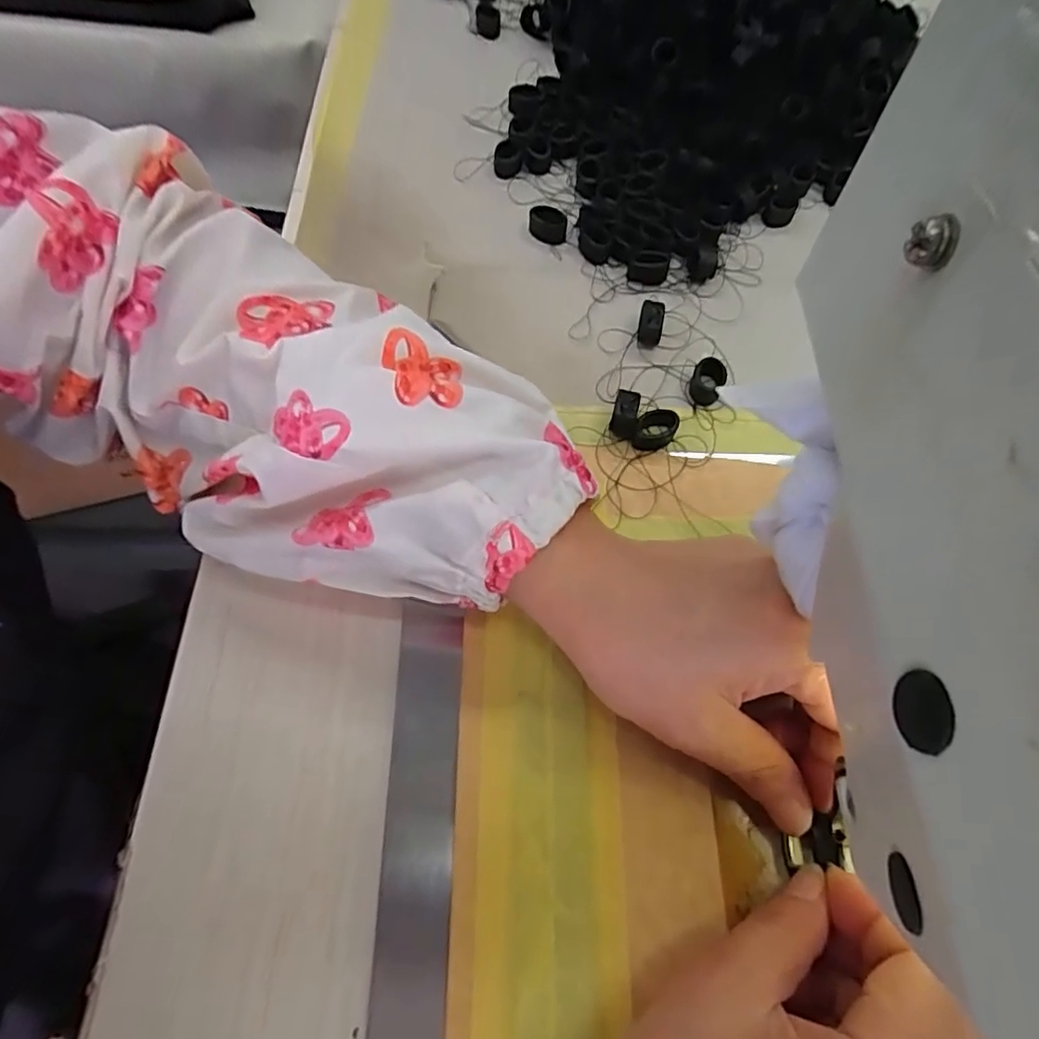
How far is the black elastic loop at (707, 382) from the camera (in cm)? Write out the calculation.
Edge pixels: (707, 357), (707, 408)
Physical size ≈ 2.3 cm
Apparent size = 408 - 357 = 51 px
Focal length ≈ 600 px
Depth = focal length × physical size / apparent size = 600 × 2.3 / 51 = 27.1 cm
